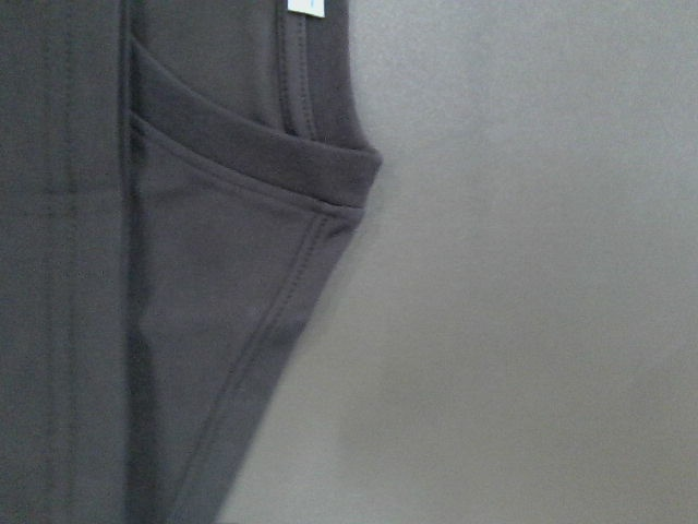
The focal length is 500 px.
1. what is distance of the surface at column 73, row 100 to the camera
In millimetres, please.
151 mm
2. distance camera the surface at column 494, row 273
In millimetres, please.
183 mm
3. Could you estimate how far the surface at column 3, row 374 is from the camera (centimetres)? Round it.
17 cm
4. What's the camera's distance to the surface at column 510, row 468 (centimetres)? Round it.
19 cm
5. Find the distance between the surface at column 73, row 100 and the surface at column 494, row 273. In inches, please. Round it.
6 in
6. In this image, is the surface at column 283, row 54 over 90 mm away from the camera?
yep
